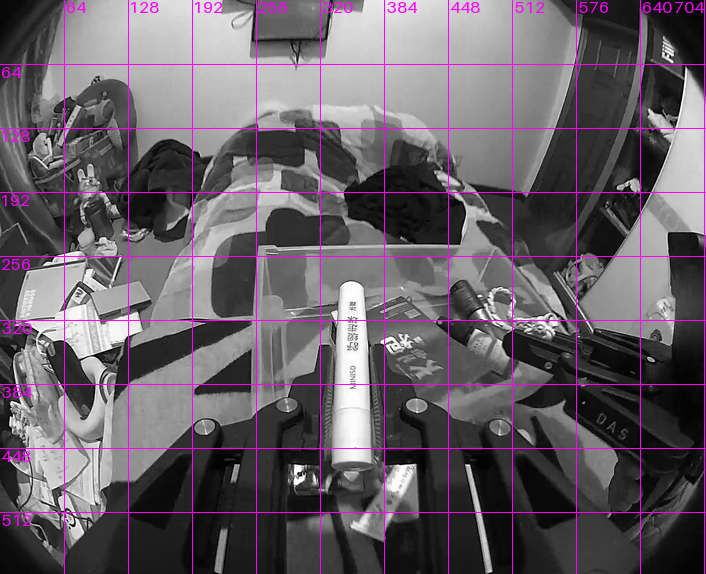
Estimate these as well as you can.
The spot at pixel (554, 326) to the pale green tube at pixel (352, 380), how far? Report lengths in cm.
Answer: 14.2 centimetres.
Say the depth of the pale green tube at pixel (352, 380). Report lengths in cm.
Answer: 10.2 centimetres.
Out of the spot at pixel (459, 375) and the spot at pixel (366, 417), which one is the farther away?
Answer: The spot at pixel (459, 375).
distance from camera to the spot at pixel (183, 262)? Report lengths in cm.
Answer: 43.4 centimetres.
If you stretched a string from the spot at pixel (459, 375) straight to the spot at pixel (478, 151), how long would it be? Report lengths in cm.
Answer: 217.6 centimetres.
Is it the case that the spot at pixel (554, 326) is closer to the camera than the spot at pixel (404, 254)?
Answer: Yes.
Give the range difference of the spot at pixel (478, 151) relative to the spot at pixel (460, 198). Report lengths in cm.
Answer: 104.9 centimetres.
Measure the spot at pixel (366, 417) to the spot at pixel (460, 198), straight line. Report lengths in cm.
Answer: 78.3 centimetres.
